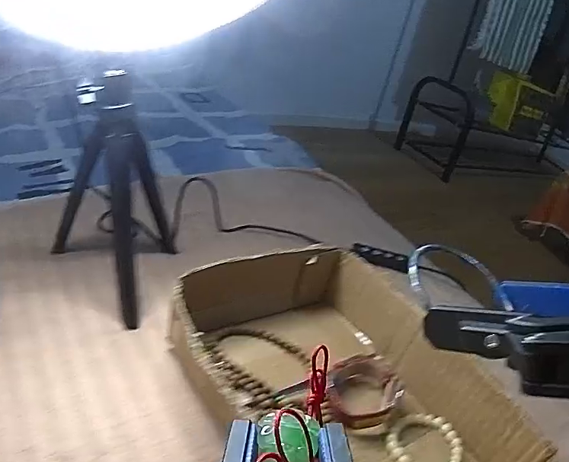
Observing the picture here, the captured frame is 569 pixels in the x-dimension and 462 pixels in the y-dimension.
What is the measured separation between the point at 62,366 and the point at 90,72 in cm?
22.2

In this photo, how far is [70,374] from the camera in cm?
30.3

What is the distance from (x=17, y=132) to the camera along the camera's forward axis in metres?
0.70

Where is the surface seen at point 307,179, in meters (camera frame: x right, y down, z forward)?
(0.033, -0.077, 0.689)

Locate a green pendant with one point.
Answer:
[289, 438]

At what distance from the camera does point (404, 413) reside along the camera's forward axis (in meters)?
0.33

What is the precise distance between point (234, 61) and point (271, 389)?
5.261ft

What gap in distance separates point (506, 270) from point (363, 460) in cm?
121.0

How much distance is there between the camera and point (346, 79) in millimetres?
2014

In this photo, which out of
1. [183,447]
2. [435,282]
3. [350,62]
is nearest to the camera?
[183,447]

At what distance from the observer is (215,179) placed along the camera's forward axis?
0.62 metres

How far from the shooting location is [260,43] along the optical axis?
1.73 metres

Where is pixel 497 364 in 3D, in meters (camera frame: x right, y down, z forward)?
(0.211, 0.125, 0.416)

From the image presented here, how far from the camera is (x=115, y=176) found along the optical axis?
0.35 m

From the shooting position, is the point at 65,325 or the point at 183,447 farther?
the point at 65,325

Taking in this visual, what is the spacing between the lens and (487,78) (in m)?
2.12

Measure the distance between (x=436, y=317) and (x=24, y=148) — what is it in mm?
678

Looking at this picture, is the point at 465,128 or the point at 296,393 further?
the point at 465,128
